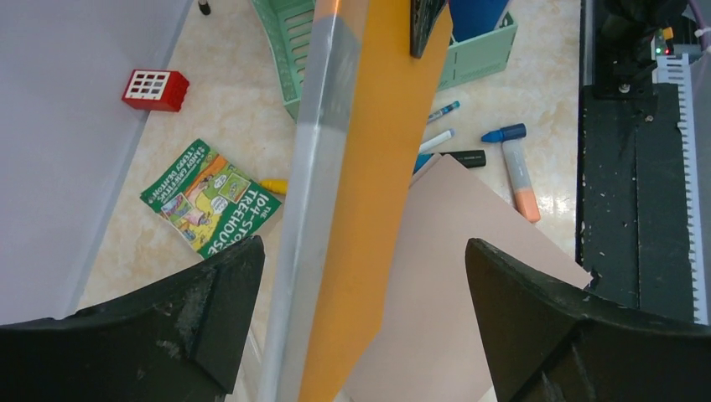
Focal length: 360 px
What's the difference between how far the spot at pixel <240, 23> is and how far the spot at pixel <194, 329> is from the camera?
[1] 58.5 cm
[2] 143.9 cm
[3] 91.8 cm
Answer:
[1]
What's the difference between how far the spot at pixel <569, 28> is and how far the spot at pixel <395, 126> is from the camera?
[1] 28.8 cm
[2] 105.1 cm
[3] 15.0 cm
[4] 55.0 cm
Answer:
[1]
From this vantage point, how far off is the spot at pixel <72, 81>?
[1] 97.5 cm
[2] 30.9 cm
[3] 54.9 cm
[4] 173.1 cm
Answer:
[3]
